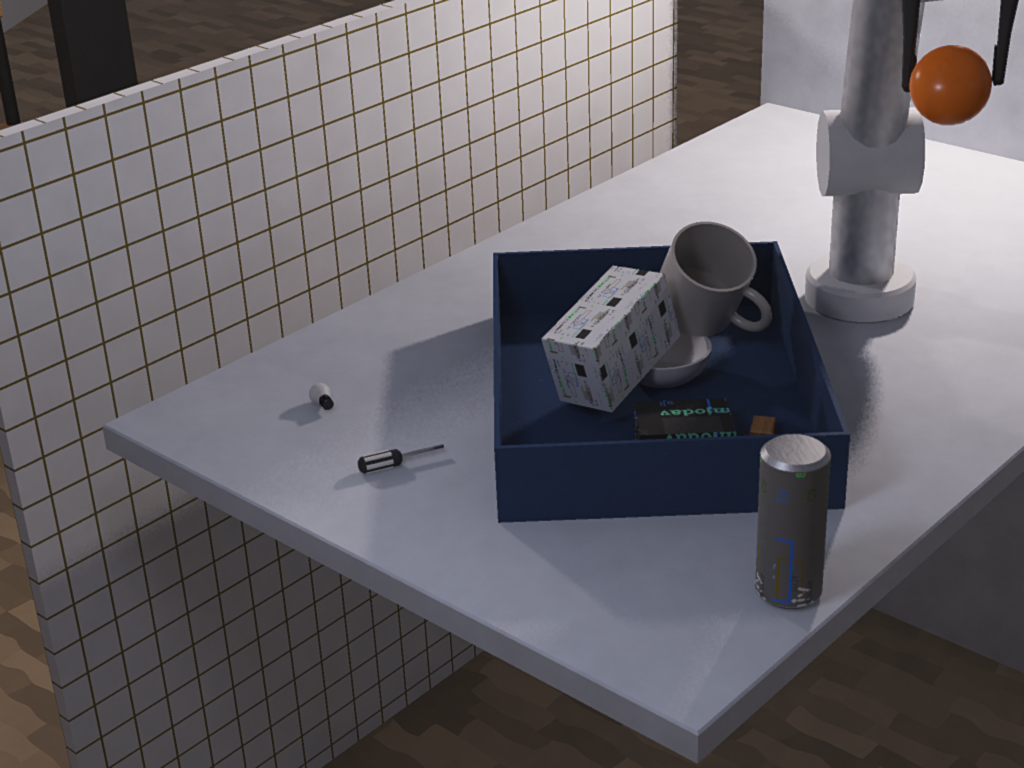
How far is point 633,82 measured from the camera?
2.376 metres

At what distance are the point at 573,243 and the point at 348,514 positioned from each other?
60.3 centimetres

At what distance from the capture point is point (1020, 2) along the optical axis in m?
2.022

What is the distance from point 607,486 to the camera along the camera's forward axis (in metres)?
1.409

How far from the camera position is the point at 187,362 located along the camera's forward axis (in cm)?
189.4

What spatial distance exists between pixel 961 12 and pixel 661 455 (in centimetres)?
97.2

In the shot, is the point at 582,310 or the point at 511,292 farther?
the point at 511,292

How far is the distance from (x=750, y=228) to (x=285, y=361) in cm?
59.6

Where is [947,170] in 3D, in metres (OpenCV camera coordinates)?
(0.552, -0.270, 2.088)

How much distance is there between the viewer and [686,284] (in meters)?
1.576

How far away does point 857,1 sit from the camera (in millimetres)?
1561

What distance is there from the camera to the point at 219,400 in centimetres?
163.6

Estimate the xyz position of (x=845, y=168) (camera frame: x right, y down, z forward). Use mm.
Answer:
(335, -216, 1654)

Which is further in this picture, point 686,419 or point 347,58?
point 347,58

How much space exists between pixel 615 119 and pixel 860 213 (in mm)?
740

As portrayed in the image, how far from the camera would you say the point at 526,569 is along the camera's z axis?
1.363m

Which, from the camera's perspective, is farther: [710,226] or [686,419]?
[710,226]
